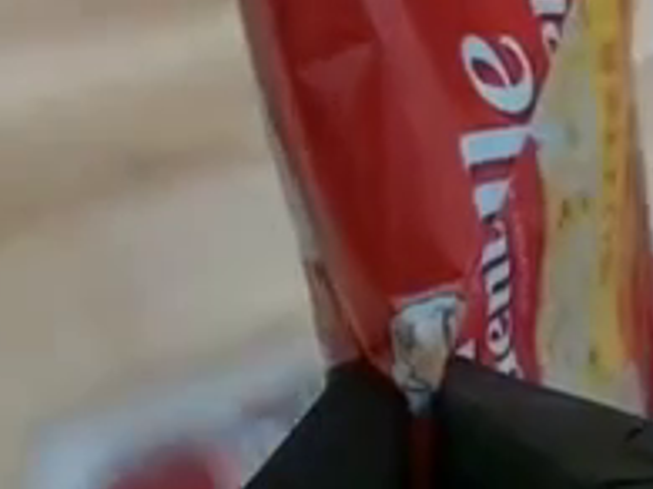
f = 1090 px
Q: how far between the point at (x=236, y=92) and the point at (x=202, y=202)
In meters, please.
A: Approximately 0.035 m
Q: how far between the point at (x=175, y=105) and the point at (x=142, y=386)
In meters, please.
A: Approximately 0.079 m
Q: how far between the point at (x=122, y=219) and the point at (x=115, y=390)
In meters, please.
A: Approximately 0.046 m
Q: Depth to the point at (x=202, y=202), please. In meters, please.
A: Approximately 0.308 m
Q: I want to know how far the point at (x=132, y=483) is from the camera. In meters, please.
A: Approximately 0.289 m
Q: What's the depth to the point at (x=142, y=386), in meters?
A: Approximately 0.293 m
